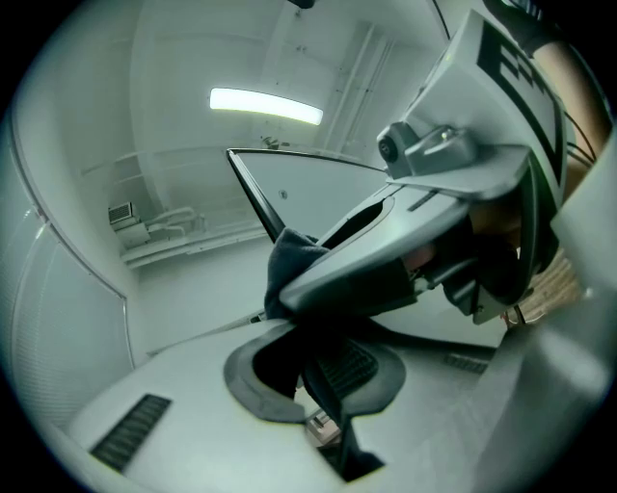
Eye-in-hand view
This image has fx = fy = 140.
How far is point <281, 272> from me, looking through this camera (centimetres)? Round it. ~9 centimetres.
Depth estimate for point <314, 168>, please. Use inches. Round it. ~13 inches.
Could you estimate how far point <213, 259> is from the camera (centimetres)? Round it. ~181 centimetres.
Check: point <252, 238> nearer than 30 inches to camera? No.
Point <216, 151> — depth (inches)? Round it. ~61 inches.
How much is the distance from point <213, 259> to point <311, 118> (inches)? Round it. ~84 inches.
